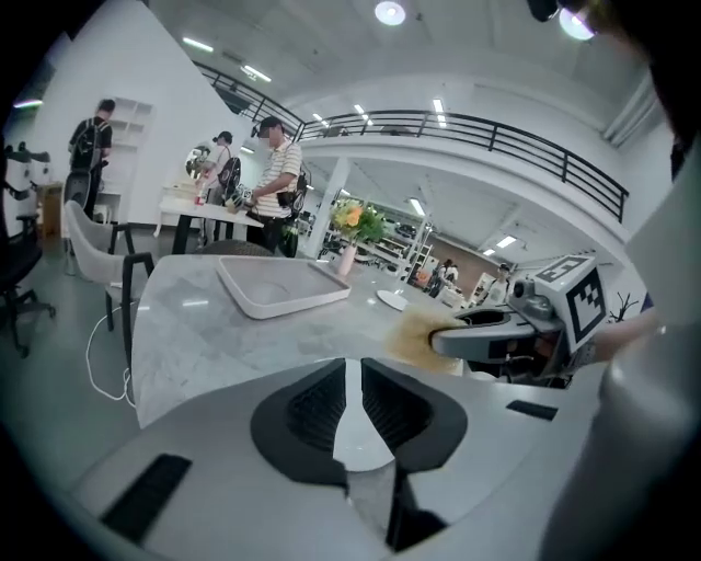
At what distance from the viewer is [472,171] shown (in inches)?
74.40

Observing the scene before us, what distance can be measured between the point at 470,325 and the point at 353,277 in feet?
1.946

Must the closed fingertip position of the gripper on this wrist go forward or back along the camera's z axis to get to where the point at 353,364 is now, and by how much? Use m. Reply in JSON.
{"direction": "forward", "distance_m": 0.132}

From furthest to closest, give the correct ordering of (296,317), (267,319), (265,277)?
(265,277)
(296,317)
(267,319)

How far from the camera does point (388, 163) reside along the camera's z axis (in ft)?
9.185

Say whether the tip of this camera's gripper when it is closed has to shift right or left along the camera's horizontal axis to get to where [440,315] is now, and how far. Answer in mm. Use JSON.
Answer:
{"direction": "right", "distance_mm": 86}

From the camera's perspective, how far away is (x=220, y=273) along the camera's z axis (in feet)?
1.012

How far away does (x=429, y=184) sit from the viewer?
321.9cm

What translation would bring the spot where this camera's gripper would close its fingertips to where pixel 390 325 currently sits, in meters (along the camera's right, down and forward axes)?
(0.095, 0.073, 0.315)

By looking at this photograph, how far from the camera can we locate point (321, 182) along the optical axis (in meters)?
4.660

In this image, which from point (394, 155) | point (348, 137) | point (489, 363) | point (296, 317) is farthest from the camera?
point (348, 137)

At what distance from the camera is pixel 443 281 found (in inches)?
140.36

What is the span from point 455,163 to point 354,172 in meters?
2.728

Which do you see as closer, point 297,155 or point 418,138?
point 297,155

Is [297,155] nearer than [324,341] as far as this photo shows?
No

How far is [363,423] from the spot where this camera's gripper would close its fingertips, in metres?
0.121

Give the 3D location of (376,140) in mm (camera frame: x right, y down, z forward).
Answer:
(463, -2623, 2594)

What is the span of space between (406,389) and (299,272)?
0.473 meters

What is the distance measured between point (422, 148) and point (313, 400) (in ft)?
10.715

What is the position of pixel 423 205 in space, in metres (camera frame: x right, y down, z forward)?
(1.940, -1.993, 4.081)

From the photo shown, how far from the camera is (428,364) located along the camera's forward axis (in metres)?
0.159

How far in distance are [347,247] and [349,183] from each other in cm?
466.9

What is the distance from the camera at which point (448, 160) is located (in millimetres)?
2056

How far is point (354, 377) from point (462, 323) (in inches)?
6.38

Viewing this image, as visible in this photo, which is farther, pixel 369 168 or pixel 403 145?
pixel 369 168

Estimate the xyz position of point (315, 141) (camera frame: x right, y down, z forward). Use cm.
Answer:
(-90.0, -344.6, 342.0)

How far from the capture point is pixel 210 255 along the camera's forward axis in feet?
1.244
